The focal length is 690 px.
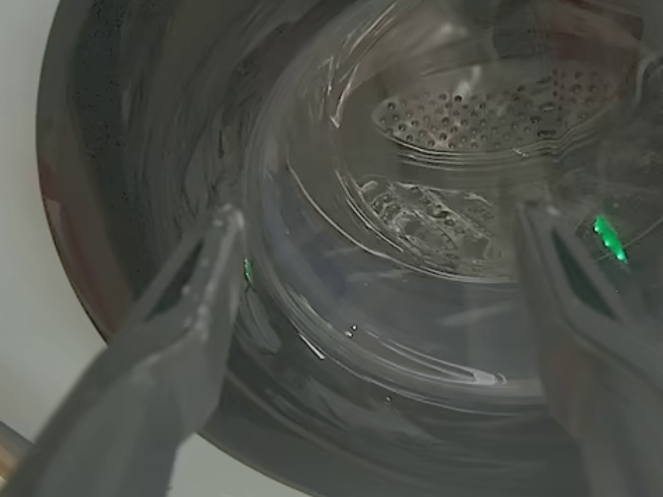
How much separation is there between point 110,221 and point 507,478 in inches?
12.20

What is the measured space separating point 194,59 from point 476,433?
1.021 ft

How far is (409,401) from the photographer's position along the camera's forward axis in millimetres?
477

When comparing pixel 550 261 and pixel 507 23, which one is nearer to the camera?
pixel 550 261

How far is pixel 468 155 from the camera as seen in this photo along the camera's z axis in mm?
423

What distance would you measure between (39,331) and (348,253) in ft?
0.764

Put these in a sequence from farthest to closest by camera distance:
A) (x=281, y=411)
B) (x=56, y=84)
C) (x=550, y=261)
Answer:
(x=281, y=411), (x=56, y=84), (x=550, y=261)

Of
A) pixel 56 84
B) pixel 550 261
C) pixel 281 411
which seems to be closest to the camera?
pixel 550 261

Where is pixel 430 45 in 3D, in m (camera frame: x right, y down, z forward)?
(0.055, -0.113, 0.371)

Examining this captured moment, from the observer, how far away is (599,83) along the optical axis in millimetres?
374

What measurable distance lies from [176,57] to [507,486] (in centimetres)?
35.5

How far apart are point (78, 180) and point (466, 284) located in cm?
26.1

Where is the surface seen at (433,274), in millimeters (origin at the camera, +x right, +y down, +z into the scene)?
(72, 18, 483)

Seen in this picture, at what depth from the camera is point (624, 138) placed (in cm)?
39.3

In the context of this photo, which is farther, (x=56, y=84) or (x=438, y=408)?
(x=438, y=408)

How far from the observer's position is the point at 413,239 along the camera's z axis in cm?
46.7

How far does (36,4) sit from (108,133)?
7.3 centimetres

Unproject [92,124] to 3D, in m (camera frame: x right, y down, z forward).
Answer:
(-0.119, -0.062, 0.351)

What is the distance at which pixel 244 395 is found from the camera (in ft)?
1.509

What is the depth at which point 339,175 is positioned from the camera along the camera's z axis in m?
0.431

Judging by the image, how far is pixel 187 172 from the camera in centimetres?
37.3

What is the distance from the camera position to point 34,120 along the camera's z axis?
0.394 meters

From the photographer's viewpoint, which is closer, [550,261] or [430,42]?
[550,261]
